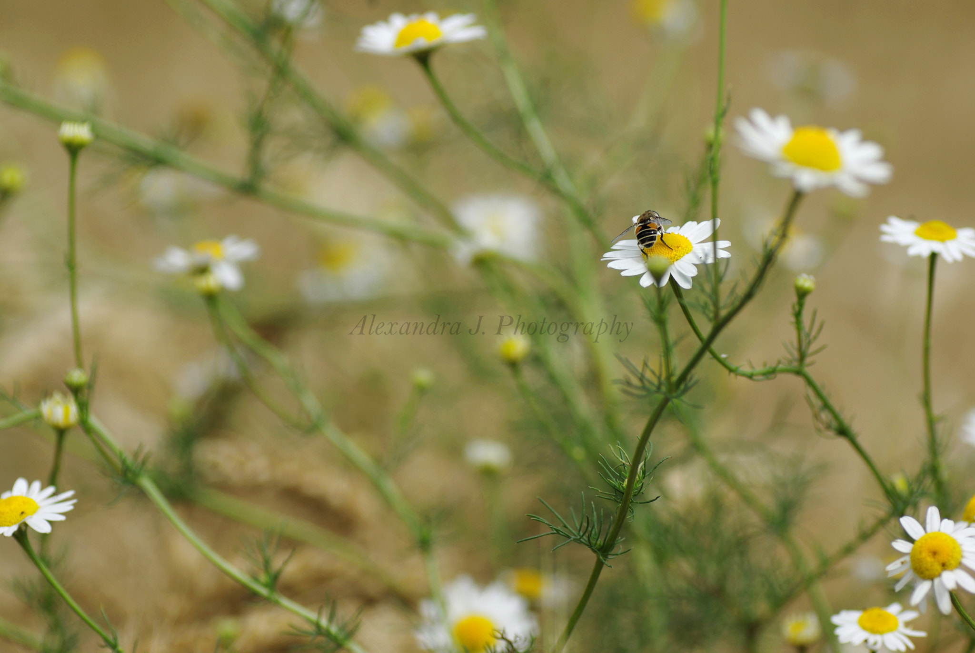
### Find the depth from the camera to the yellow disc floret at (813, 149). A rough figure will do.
roughly 15 cm

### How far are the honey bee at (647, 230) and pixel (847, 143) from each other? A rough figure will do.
roughly 6 cm

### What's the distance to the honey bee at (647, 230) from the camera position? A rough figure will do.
roughly 13 cm

